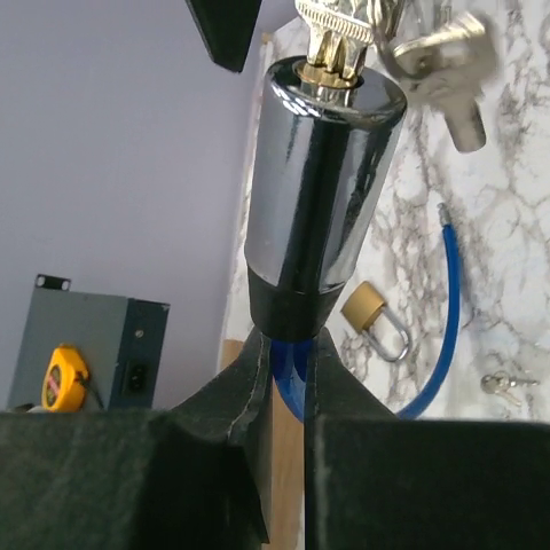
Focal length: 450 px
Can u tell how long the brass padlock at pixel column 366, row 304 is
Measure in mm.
108 mm.
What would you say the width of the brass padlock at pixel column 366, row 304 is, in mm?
48 mm.
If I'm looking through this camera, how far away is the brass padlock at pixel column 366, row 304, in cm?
58.5 cm.
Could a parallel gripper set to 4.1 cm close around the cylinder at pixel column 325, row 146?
Yes.
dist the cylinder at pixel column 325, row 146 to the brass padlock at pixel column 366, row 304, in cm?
50.9 cm.
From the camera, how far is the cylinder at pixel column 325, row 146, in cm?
8.3 cm.
